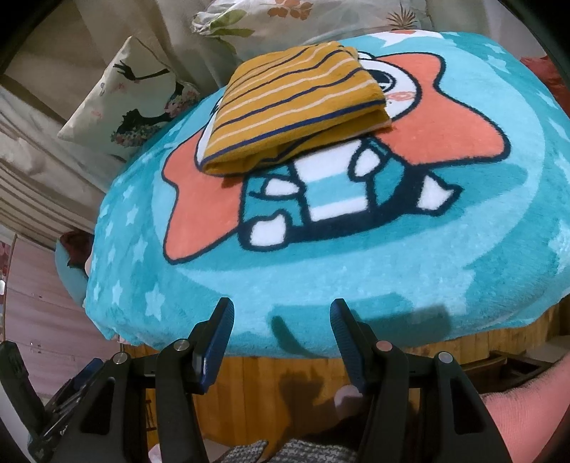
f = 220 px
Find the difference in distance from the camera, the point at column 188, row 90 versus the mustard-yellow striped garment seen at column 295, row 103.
22.0 cm.
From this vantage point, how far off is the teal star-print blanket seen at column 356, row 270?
15.5 cm.
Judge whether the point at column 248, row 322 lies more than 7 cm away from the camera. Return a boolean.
True
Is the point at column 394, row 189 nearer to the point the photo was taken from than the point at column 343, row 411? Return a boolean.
True
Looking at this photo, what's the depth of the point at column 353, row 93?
15.4 cm.
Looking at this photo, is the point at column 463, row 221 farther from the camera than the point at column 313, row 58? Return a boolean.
False
